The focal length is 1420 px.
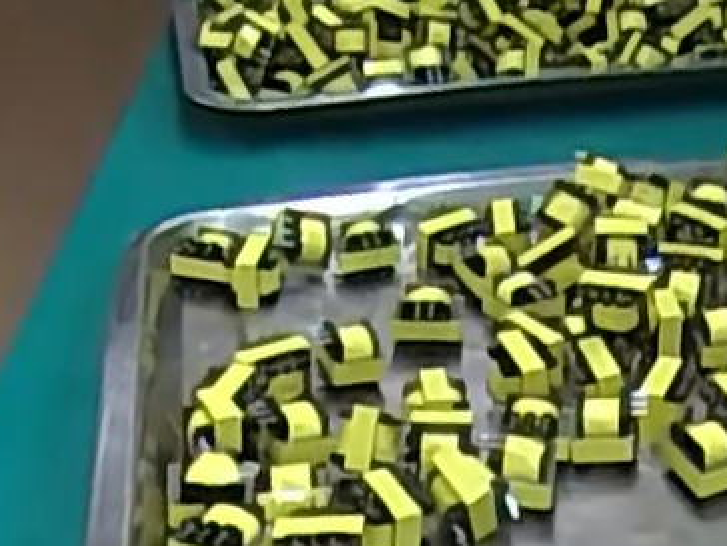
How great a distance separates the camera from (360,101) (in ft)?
2.25

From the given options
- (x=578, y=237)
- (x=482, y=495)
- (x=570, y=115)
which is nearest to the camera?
(x=482, y=495)

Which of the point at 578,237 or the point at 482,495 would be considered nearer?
the point at 482,495

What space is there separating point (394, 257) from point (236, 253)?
0.06 metres

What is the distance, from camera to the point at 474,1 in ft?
2.38

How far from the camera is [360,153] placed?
2.203 feet

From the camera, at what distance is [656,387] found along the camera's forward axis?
1.470 ft

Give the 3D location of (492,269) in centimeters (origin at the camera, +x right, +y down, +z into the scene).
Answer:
(4.8, -0.2, 53.1)

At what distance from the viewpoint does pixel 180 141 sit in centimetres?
69.4

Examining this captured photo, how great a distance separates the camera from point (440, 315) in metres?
0.51

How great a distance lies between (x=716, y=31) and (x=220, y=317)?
1.112ft

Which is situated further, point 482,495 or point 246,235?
point 246,235

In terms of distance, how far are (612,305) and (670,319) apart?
0.03 m

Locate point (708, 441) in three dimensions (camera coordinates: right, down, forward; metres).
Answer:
(0.103, 0.050, 0.422)

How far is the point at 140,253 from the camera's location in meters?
0.56

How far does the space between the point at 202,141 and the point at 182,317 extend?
0.16 meters

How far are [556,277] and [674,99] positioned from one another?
0.24 metres

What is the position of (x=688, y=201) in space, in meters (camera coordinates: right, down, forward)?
(0.130, -0.029, 0.560)

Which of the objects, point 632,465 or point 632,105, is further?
point 632,105

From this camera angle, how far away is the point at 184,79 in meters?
0.73

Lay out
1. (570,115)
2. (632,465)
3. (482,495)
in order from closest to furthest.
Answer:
(482,495) → (632,465) → (570,115)

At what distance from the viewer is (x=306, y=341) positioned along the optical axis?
1.580 feet

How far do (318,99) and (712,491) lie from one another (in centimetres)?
33.3
